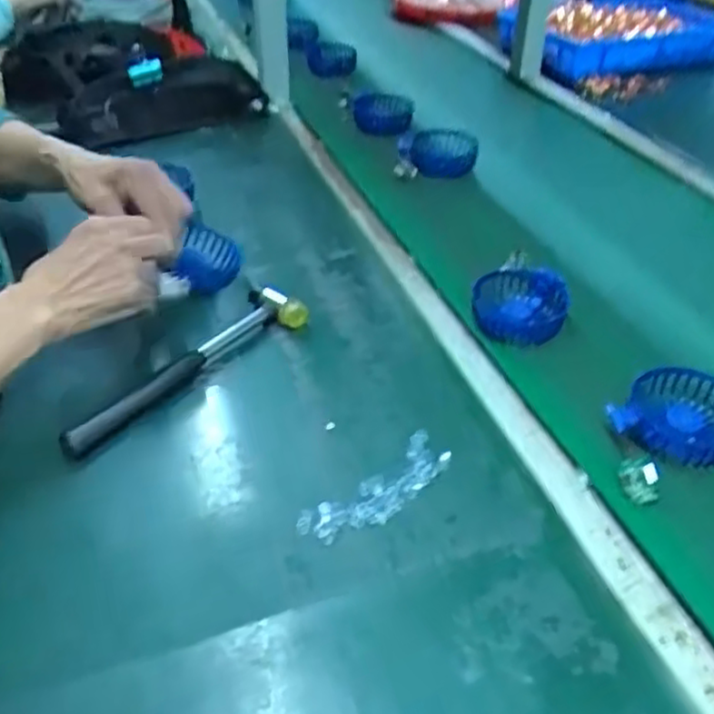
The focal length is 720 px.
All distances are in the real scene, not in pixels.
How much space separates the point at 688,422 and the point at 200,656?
404mm

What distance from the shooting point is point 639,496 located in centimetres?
51.9

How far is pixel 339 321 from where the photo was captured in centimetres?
67.4

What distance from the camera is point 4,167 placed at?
2.422 feet

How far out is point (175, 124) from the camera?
99.3 cm

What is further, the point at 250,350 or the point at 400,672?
the point at 250,350

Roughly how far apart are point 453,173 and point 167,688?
0.694 metres

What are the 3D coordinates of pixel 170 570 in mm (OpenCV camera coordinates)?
(-124, 141, 475)

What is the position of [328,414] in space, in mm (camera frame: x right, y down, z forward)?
(-23, 46, 577)

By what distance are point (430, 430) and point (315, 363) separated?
0.421 feet

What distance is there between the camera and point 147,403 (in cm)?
58.0

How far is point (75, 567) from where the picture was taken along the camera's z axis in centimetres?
47.4

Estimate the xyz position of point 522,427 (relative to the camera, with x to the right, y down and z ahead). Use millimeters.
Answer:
(133, 56, 573)

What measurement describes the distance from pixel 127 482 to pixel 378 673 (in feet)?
0.759

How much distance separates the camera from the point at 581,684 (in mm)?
414

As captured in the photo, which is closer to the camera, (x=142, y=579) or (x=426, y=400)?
(x=142, y=579)

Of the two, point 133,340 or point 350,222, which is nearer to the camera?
point 133,340

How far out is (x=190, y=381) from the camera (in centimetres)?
60.3

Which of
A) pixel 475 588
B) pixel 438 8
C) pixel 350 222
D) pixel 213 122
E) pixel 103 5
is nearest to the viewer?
pixel 475 588

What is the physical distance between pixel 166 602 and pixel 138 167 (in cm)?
39.0

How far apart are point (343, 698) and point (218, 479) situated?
185 millimetres

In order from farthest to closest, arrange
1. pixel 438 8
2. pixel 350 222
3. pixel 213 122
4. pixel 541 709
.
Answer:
pixel 438 8 → pixel 213 122 → pixel 350 222 → pixel 541 709

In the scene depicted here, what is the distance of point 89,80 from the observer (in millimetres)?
1036
